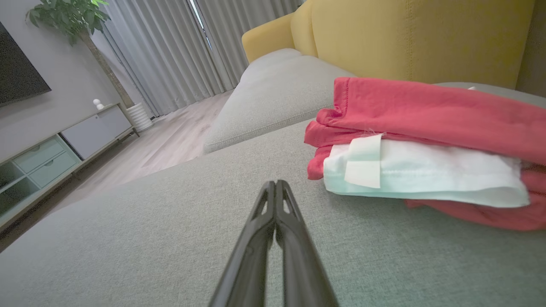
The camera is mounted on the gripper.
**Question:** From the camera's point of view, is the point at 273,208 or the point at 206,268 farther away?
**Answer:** point at 206,268

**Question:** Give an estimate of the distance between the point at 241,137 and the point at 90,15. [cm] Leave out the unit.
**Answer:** 317.7

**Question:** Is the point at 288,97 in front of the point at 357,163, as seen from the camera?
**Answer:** No.

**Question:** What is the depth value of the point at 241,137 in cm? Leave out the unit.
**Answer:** 60.1

